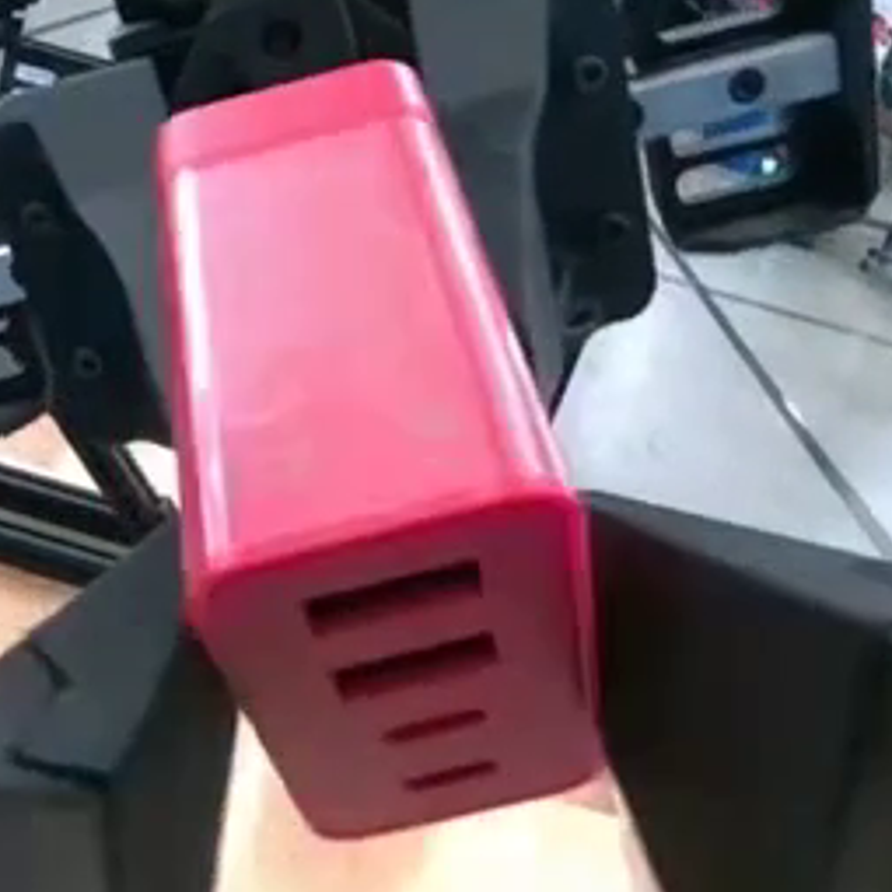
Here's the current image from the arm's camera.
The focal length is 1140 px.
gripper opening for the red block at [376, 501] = 2.6 cm.
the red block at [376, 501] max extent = 6.8 cm.
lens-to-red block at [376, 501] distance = 7.6 cm.
